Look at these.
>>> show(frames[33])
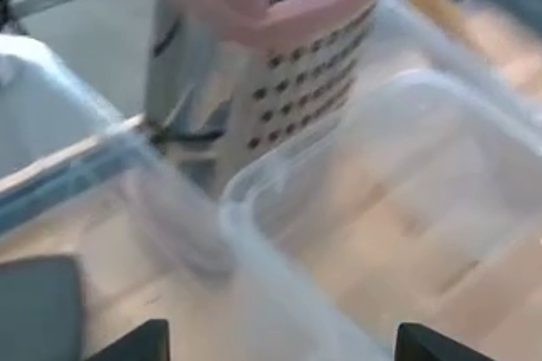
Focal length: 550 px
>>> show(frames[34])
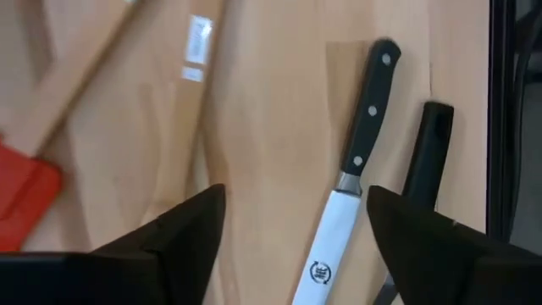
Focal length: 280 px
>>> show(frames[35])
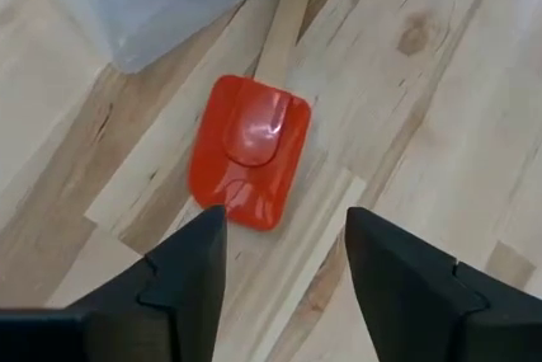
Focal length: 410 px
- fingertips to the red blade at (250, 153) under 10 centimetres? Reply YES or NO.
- NO
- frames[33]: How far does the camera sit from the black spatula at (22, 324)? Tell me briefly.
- Estimated at 34.3 centimetres.
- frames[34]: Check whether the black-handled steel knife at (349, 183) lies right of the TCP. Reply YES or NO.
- YES
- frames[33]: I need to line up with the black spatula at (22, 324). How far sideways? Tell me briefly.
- For the black spatula at (22, 324): 14.6 centimetres left.
